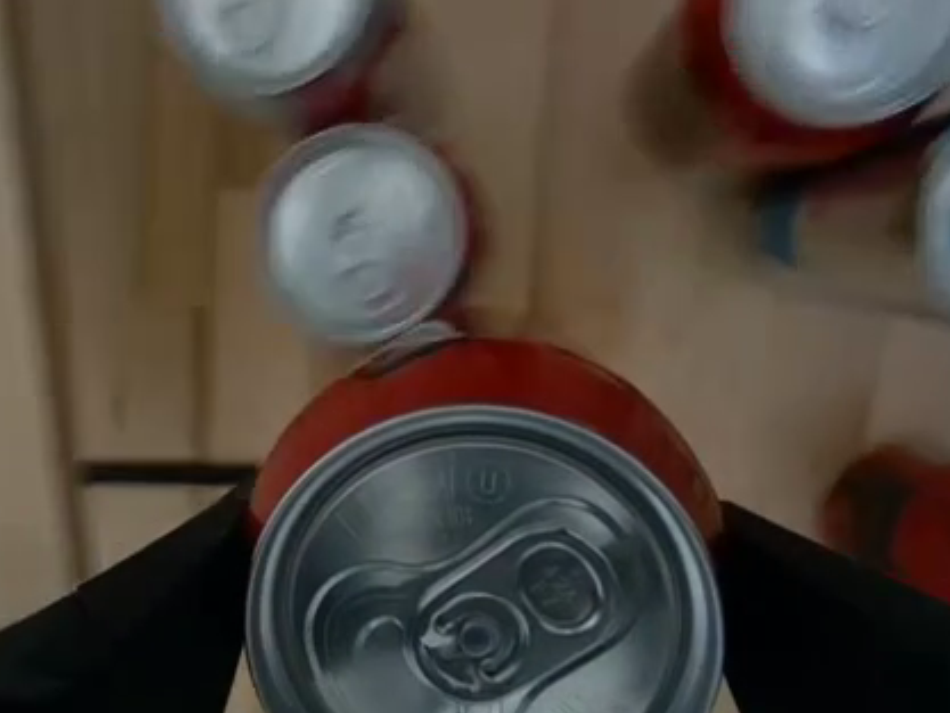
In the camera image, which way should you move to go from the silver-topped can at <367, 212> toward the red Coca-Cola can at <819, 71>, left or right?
right
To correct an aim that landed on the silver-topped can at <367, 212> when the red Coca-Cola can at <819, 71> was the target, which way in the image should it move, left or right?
right
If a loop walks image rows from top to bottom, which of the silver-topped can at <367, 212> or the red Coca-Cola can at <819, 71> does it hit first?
the red Coca-Cola can
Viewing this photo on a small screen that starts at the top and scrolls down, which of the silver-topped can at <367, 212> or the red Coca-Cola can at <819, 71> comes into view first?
the red Coca-Cola can
